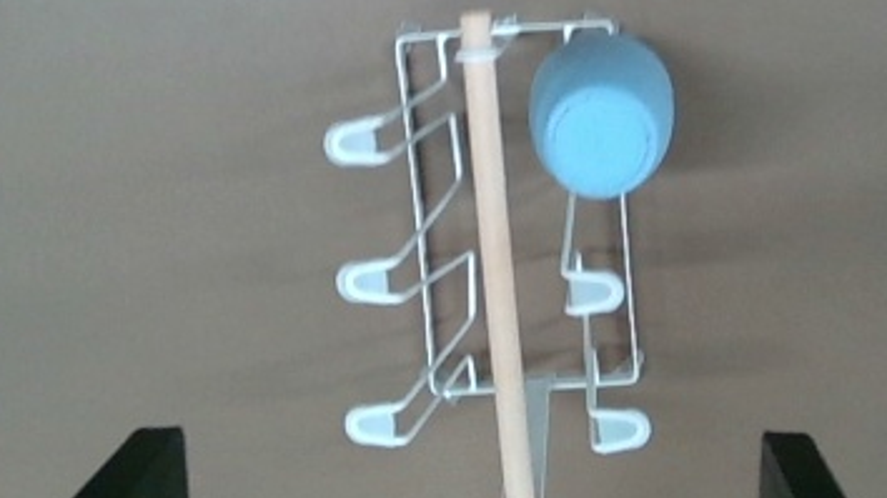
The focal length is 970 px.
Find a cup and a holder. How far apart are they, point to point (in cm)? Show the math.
Cup: pixel (602, 113), depth ≈ 43.8 cm
Holder: pixel (489, 264), depth ≈ 43.7 cm
Offset across the image ≈ 8.4 cm
Depth offset = 43.8 − 43.7 = 0.1 cm
Straight-line distance = √(offset across the image² + depth offset²) = √(8.4² + 0.1²) = 8.4 cm
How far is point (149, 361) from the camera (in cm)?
63.8
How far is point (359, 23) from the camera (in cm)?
60.0
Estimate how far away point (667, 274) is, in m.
0.61
